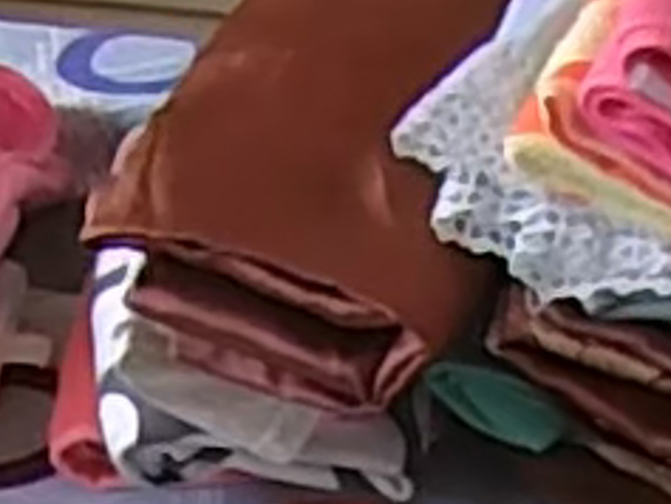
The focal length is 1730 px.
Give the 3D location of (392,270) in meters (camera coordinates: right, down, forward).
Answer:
(0.021, 0.007, 0.643)

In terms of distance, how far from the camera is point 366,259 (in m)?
0.643

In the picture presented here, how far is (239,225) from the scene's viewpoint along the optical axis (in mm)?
649

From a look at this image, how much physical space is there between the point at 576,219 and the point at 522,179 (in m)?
0.027

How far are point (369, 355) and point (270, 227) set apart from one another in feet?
0.199

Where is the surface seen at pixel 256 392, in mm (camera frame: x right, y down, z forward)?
(-31, 55, 675)

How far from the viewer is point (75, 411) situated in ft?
2.526

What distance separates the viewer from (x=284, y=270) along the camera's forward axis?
641mm

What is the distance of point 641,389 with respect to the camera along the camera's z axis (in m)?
0.655

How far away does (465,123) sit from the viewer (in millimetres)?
663

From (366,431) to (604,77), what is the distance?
202mm

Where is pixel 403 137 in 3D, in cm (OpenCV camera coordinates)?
(2.6, -4.4, 66.7)

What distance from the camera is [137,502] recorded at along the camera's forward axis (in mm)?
761

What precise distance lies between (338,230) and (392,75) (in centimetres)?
8.5

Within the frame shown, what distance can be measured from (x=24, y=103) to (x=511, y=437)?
353mm

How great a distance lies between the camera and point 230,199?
658mm

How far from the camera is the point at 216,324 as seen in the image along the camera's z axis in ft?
2.163
